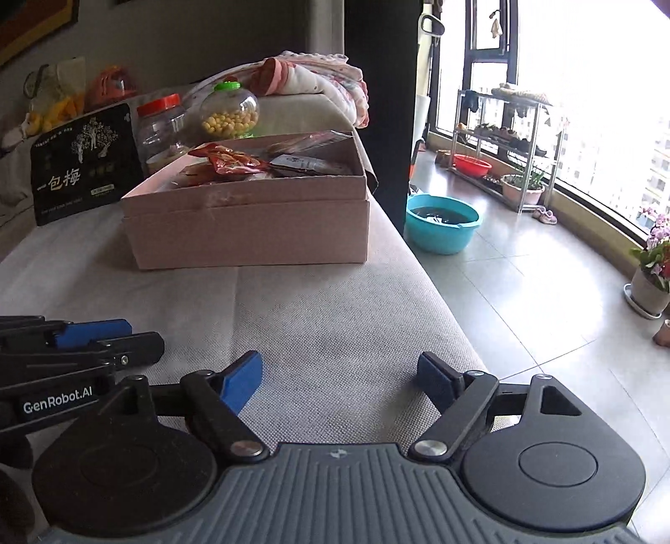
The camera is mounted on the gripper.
Q1. Give a pixel on the tiled floor, and its distance along the optical axis in cm.
A1. <524, 301>, 109.8 cm

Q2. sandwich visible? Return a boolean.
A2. False

Q3. Locate a pink box with one point.
A3. <251, 226>

